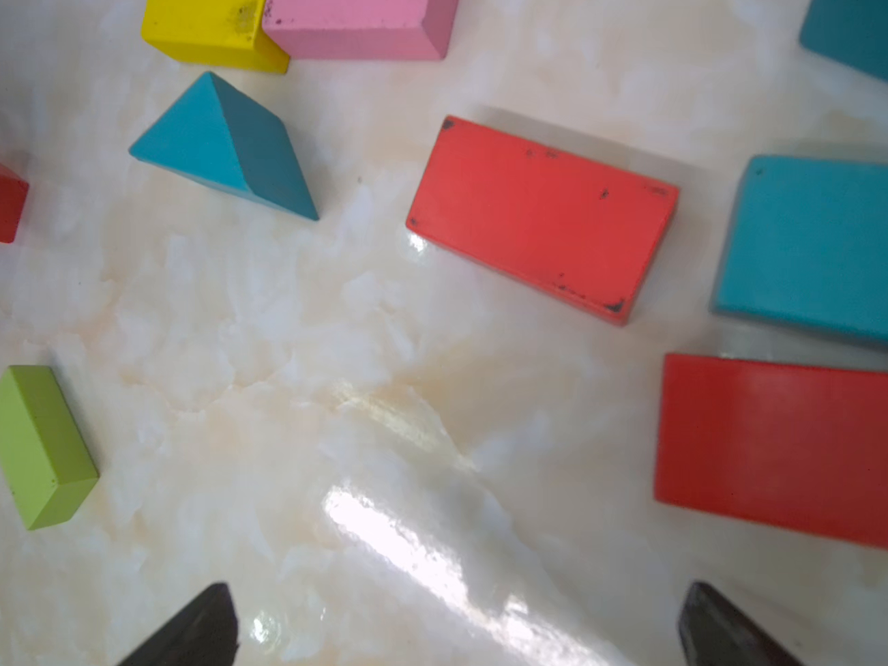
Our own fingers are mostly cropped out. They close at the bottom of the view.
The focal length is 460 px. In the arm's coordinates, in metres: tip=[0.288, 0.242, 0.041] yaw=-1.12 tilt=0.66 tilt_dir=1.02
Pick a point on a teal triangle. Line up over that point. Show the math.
Teal triangle: pixel (219, 140)
Where the gripper would land: (503, 565)
Error right in the image ≈ -0.072 m
Error up in the image ≈ 0.108 m
Image right, in the arm's axes = (cos(yaw), sin(yaw)) = (cos(-1.12), sin(-1.12)) = (0.436, -0.900)
Image up, in the arm's axes = (-sin(yaw), cos(yaw)) = (0.900, 0.436)
Move = error right × image right + error up × image up = -0.072 × (0.436, -0.900) + 0.108 × (0.900, 0.436) = (0.066, 0.112) m
Target = tip + move = (0.288, 0.242) + (0.066, 0.112) = (0.354, 0.354) m
Length of the move = √(0.066² + 0.112²) = 0.130 m
Already lined up (within 0.02 m)? 0.130 ≥ 0.02, so no
